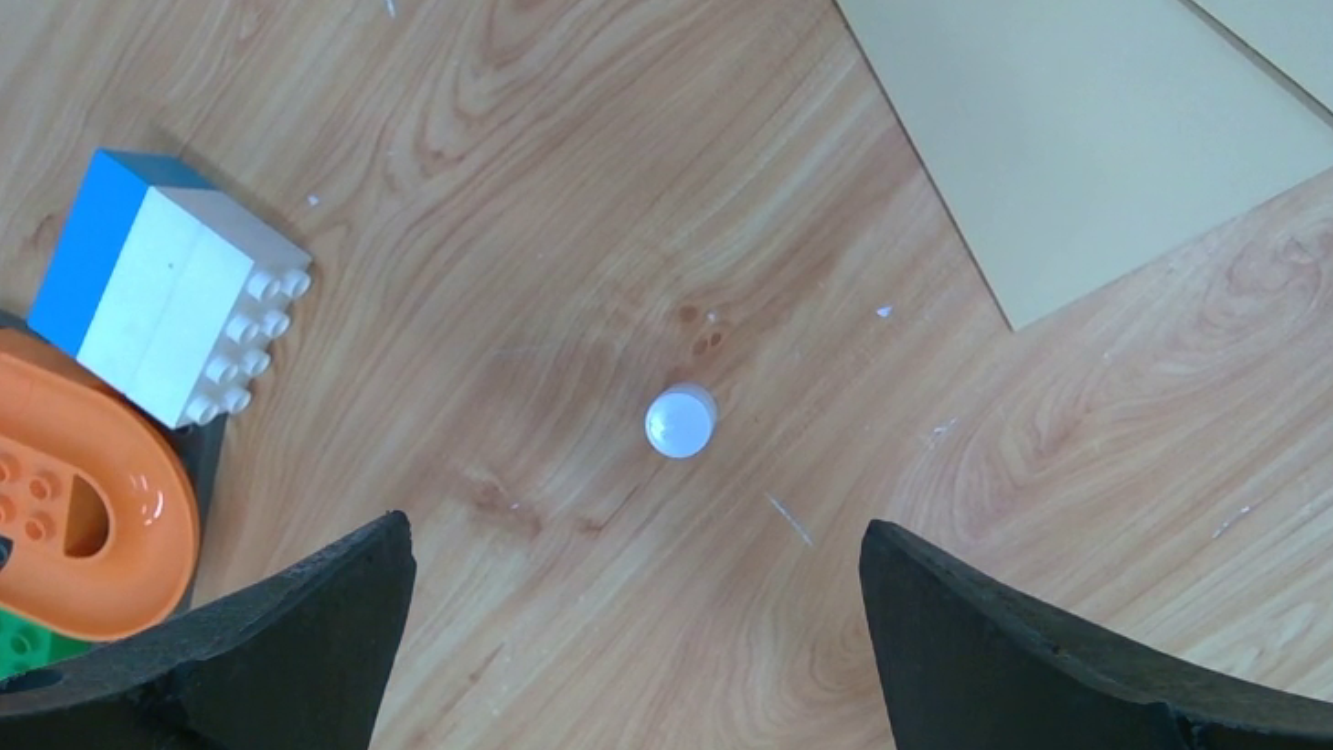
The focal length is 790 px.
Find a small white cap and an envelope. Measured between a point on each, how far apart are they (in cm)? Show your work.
Small white cap: pixel (679, 417), depth ≈ 23.2 cm
Envelope: pixel (1116, 116), depth ≈ 21.1 cm
Difference in the image plane ≈ 14.2 cm
Depth difference = 23.2 − 21.1 = 2.1 cm
Distance = √(difference in the image plane² + depth difference²) = √(14.2² + 2.1²) = 14.4 cm
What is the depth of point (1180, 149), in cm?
21.0
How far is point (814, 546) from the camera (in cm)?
25.7
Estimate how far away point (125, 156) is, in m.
0.235
